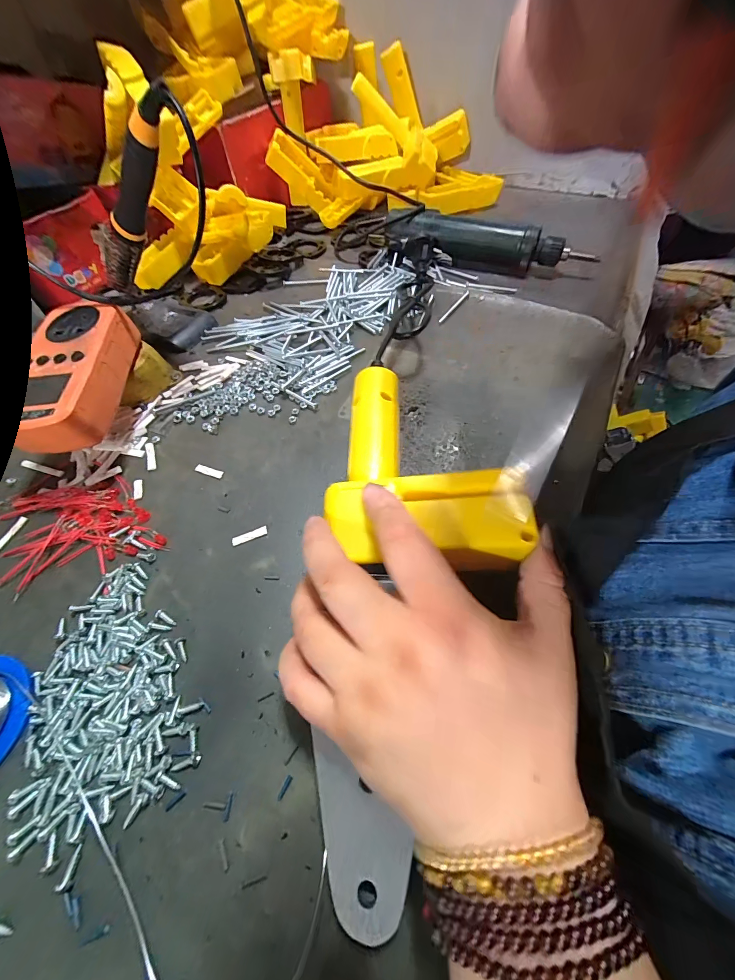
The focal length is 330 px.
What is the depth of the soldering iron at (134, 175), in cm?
27.1
